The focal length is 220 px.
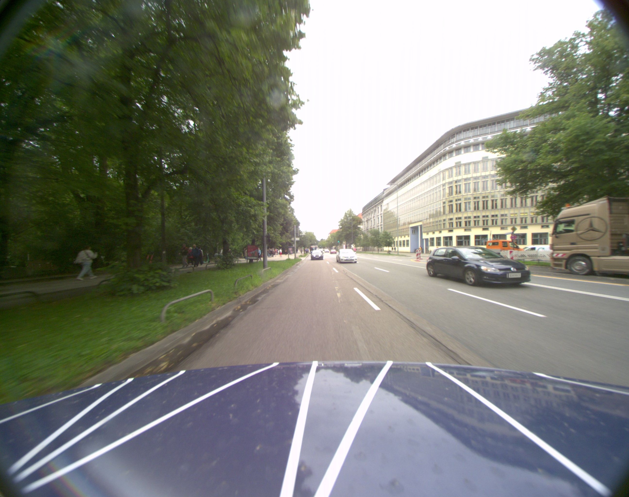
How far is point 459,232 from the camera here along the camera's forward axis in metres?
40.9

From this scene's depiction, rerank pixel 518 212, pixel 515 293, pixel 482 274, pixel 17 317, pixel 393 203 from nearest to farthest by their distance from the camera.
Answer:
1. pixel 17 317
2. pixel 515 293
3. pixel 482 274
4. pixel 518 212
5. pixel 393 203

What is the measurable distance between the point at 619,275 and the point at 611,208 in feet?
11.2

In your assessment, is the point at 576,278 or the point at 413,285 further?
the point at 576,278

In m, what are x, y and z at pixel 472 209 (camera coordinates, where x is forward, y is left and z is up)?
(39.49, -28.10, 7.40)

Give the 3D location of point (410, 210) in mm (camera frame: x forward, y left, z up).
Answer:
(57891, -24982, 10541)

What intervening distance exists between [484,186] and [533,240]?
13057 millimetres

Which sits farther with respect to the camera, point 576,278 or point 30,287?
point 576,278

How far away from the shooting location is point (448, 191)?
42.5 m

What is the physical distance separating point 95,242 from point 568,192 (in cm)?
3176

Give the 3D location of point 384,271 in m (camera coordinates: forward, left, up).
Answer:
(15.30, -4.79, -1.41)

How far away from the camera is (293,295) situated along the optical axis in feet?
26.3

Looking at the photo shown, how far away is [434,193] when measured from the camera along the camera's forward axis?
46.5 m

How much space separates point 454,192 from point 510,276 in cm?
3487

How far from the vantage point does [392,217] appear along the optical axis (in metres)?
70.9

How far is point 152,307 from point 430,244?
2067 inches

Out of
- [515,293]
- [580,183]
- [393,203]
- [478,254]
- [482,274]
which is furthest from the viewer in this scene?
[393,203]

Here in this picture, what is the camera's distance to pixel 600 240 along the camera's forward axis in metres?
10.4

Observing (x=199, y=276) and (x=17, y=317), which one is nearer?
(x=17, y=317)

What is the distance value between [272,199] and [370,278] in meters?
7.84

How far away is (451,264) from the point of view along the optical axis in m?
9.25

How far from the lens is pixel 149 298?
259 inches

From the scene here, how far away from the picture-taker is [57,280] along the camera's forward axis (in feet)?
32.8
